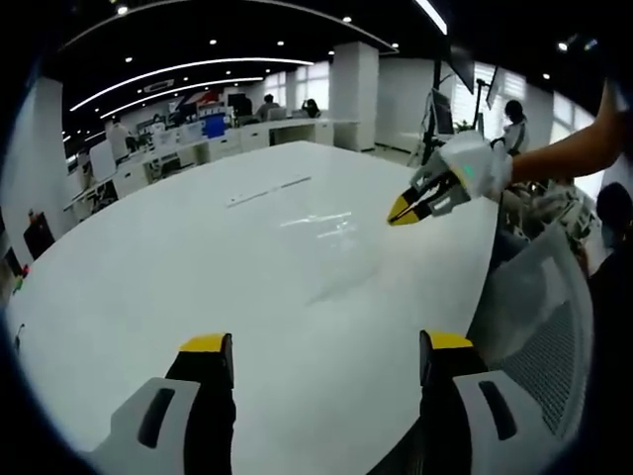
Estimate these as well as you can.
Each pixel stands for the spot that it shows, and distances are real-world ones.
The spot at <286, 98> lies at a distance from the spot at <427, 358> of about 7.138 m.
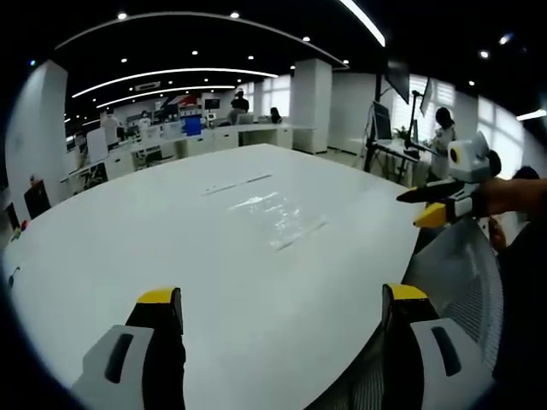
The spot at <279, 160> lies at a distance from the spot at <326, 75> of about 4.622 m.
